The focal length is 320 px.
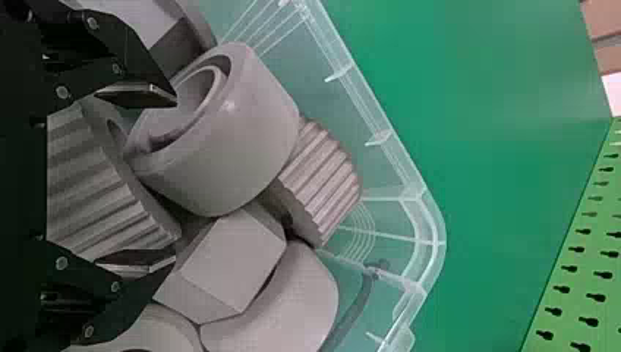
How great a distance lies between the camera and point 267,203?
0.748 feet

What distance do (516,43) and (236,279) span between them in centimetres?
65.6

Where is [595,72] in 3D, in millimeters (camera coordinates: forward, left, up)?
(785, -710, 267)

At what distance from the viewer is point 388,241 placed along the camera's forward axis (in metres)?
0.251

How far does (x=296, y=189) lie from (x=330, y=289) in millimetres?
71

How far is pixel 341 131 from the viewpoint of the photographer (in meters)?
0.209

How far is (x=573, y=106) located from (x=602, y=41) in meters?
1.160

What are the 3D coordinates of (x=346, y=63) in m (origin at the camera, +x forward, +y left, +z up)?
(0.179, -0.020, 0.065)

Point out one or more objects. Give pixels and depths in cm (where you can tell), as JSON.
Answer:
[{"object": "hollow gray ring", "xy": [249, 147]}, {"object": "ribbed gray cylinder", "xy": [95, 191], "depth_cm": 13.8}]

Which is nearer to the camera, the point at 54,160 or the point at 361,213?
the point at 54,160

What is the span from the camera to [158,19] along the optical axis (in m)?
0.177

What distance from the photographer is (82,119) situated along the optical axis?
0.443 ft

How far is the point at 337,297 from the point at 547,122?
0.656 m

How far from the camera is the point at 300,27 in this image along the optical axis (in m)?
0.174

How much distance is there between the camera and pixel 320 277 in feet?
0.676

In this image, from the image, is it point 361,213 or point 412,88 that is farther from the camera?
point 412,88

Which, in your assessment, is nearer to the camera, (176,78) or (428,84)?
(176,78)

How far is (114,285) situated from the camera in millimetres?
110
